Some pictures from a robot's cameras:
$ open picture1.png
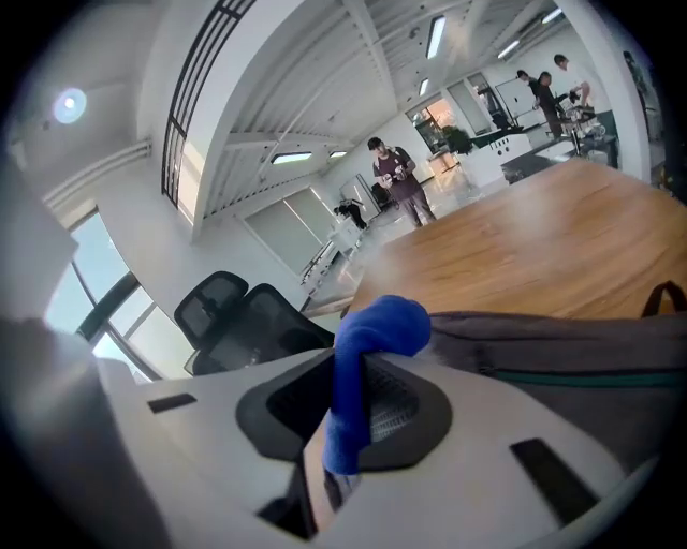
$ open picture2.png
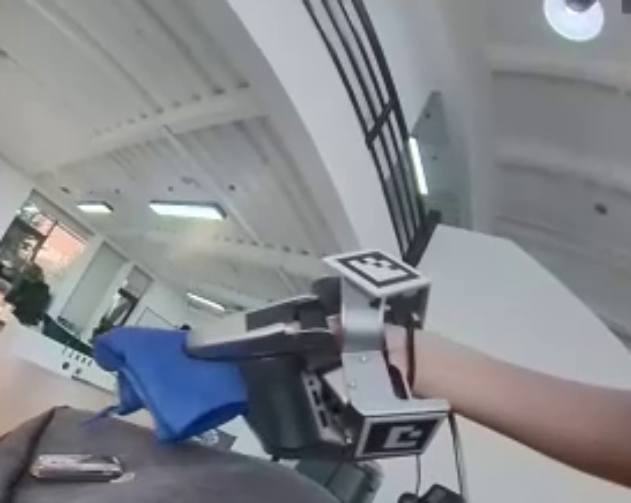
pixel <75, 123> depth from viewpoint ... 319.9 centimeters
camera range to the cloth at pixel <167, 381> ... 20.8 centimeters
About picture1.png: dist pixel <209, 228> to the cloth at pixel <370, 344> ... 385.8 centimeters
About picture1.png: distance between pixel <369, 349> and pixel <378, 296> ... 42.1 centimeters
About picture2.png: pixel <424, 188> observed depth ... 426.5 centimeters
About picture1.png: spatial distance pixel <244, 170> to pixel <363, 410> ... 347.6 centimeters
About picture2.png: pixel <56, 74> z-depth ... 265.3 centimeters
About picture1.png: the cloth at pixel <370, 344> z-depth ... 8.3 centimeters
